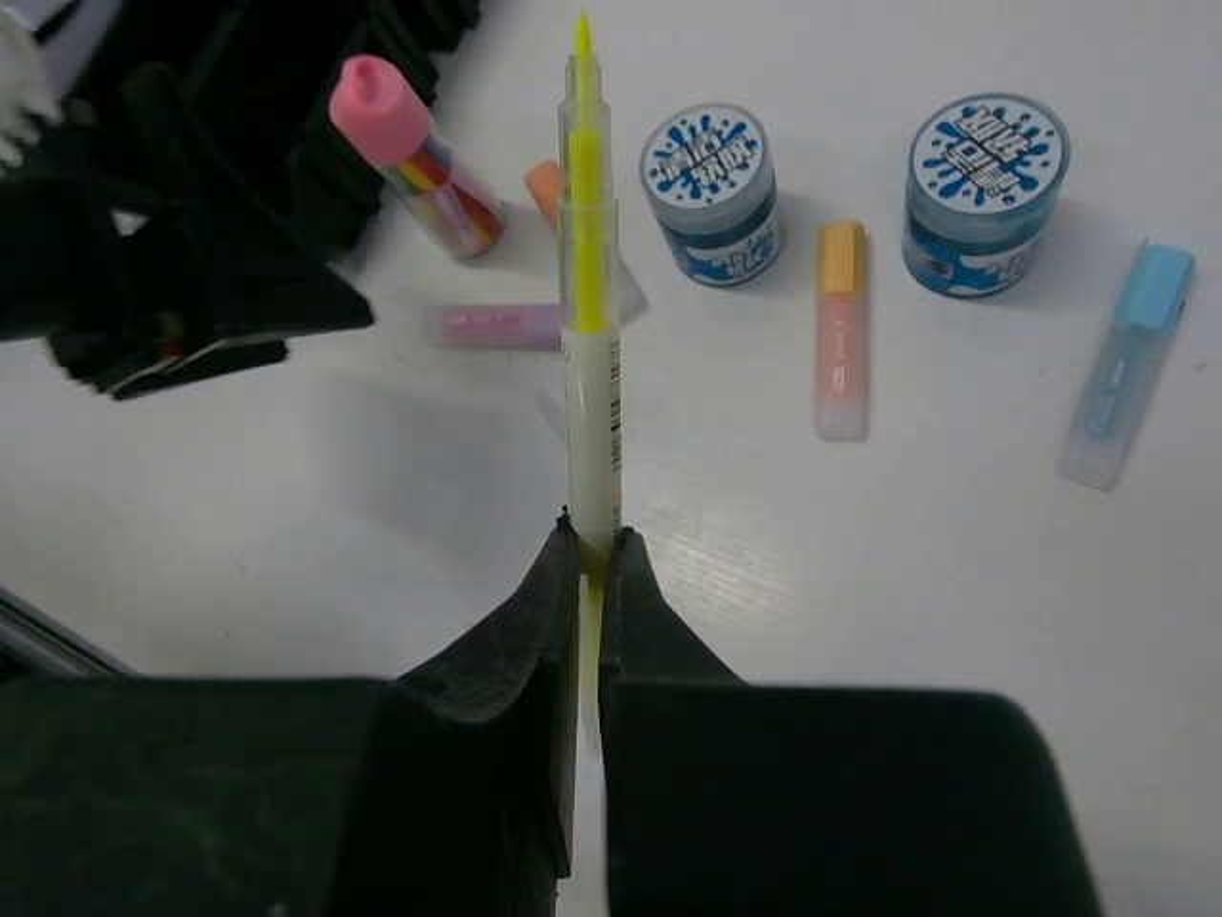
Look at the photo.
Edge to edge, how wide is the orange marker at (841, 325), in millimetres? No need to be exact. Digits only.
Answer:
25
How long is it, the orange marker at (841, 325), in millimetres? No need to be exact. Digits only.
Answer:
115
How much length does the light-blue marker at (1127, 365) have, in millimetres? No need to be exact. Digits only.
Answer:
116
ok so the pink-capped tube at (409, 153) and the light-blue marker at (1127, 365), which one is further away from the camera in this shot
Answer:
pink-capped tube
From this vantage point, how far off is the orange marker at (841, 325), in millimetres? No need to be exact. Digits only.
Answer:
372
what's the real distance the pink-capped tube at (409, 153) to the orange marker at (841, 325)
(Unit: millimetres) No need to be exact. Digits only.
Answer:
237
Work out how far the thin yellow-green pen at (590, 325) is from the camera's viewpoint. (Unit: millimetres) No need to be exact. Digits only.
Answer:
123
